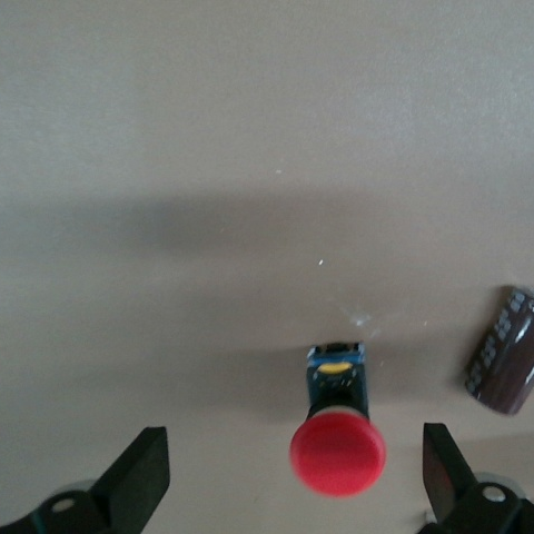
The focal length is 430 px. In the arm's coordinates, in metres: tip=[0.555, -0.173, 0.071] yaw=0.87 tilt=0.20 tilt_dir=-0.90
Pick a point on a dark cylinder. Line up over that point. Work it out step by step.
Dark cylinder: at (518, 350)
Where the gripper would land: (299, 423)
Error right in the image ~ 0.104 m
Error up in the image ~ 0.008 m
Image right, in the arm's axes = (cos(yaw), sin(yaw)) = (cos(0.87), sin(0.87)) = (0.645, 0.764)
Image up, in the arm's axes = (-sin(yaw), cos(yaw)) = (-0.764, 0.645)
Move = error right * image right + error up * image up = 0.104 * (0.645, 0.764) + 0.008 * (-0.764, 0.645) = (0.061, 0.085) m
Goal = tip + move = (0.555, -0.173) + (0.061, 0.085) = (0.616, -0.088) m
Distance to move = sqrt(0.061**2 + 0.085**2) = 0.105 m
Lined up already (within 0.02 m)? 0.105 >= 0.02, so no
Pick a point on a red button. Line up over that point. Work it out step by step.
Red button: at (338, 454)
Where the gripper would land: (299, 423)
Error right in the image ~ 0.015 m
Error up in the image ~ -0.012 m
Image right, in the arm's axes = (cos(yaw), sin(yaw)) = (cos(0.87), sin(0.87)) = (0.645, 0.764)
Image up, in the arm's axes = (-sin(yaw), cos(yaw)) = (-0.764, 0.645)
Move = error right * image right + error up * image up = 0.015 * (0.645, 0.764) + (-0.012) * (-0.764, 0.645) = (0.019, 0.004) m
Goal = tip + move = (0.555, -0.173) + (0.019, 0.004) = (0.574, -0.169) m
Distance to move = sqrt(0.019**2 + 0.004**2) = 0.019 m
Lined up already (within 0.02 m)? 0.019 < 0.02, so yes
